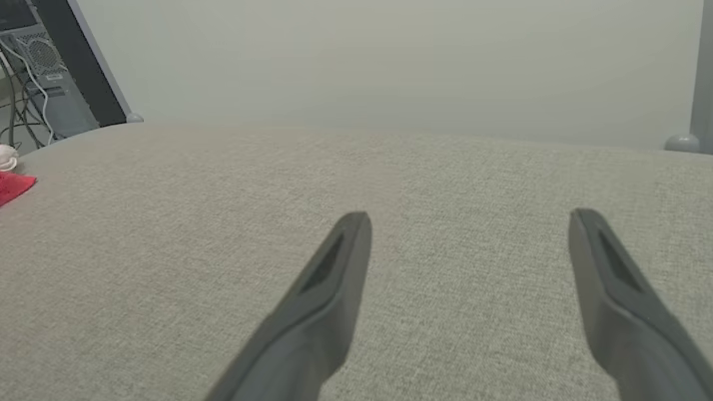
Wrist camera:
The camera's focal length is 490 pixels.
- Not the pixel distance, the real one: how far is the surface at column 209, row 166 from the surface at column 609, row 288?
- Roughly 365 mm
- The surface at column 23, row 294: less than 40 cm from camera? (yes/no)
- Yes
